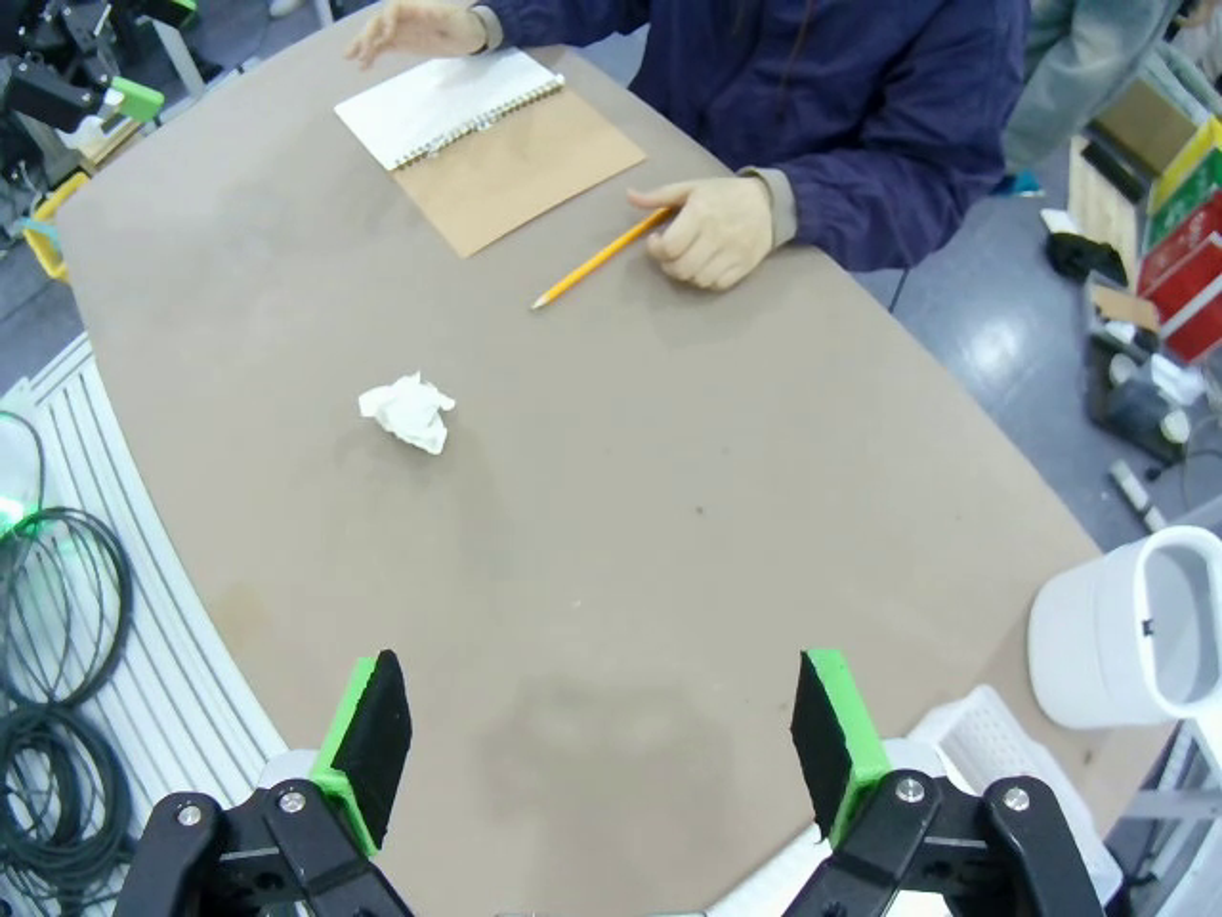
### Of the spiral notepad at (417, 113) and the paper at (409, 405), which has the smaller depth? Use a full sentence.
Of the spiral notepad at (417, 113) and the paper at (409, 405), nearest the camera position is the paper.

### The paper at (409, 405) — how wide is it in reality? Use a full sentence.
To fit around the paper at (409, 405), the fingers should spread 0.059 m.

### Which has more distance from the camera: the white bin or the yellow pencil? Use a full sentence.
Between the white bin and the yellow pencil, the one that lies farther from the camera is the yellow pencil.

